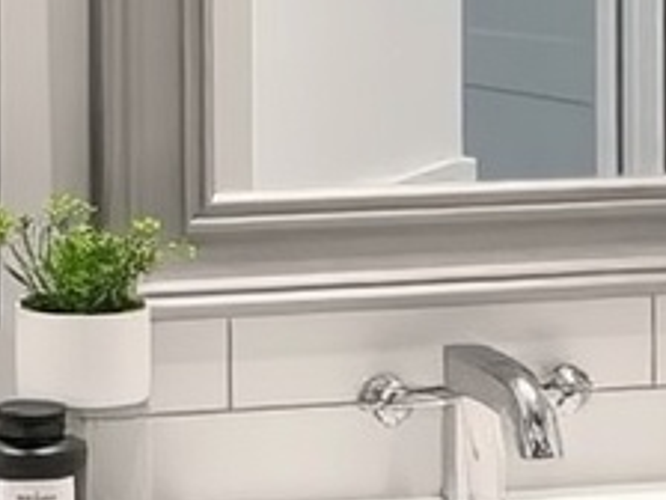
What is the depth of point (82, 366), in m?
1.886
